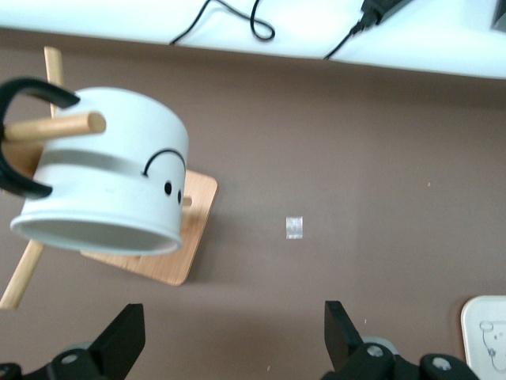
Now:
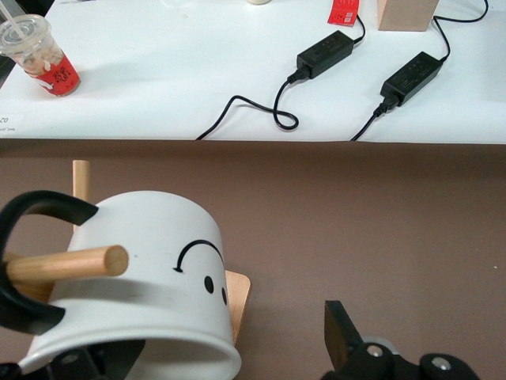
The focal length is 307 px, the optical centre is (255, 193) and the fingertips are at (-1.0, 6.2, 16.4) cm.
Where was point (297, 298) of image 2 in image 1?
[258, 201]
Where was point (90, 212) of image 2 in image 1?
[72, 101]
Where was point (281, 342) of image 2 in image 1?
[241, 235]
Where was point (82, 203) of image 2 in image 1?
[65, 93]
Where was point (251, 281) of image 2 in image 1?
[218, 183]
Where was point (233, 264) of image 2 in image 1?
[203, 167]
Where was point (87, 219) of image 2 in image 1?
[69, 106]
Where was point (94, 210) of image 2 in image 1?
[75, 100]
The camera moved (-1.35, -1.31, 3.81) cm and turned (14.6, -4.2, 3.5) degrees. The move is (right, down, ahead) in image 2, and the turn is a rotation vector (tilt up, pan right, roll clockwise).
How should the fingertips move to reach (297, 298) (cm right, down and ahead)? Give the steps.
In image 1: (258, 201)
Lens distortion: small, but there's too little parallax to triangulate reliably
Estimated depth ≈ 39.9 cm
Right of the camera = (x − centre x) × depth / focal length = (297 − 255) × 39.9 / 307 = 5.5 cm
Down from the camera = (y − centre y) × depth / focal length = (298 − 193) × 39.9 / 307 = 13.6 cm
From the fingertips = (right, down, depth) − fingertips = (5.5, 13.6, 39.9) − (-1.0, 6.2, 16.4) = (6.5, 7.4, 23.5) cm
Between the fingers? no
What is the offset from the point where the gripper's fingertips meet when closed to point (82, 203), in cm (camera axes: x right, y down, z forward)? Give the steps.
In image 1: (65, 93)
Lens distortion: small, but there's too little parallax to triangulate reliably
Estimated depth ≈ 14.6 cm
Right of the camera = (x − centre x) × depth / focal length = (82 − 255) × 14.6 / 307 = -8.2 cm
Down from the camera = (y − centre y) × depth / focal length = (203 − 193) × 14.6 / 307 = 0.5 cm
From the fingertips = (right, down, depth) − fingertips = (-8.2, 0.5, 14.6) − (-1.0, 6.2, 16.4) = (-7.2, -5.7, -1.8) cm
Between the fingers? no
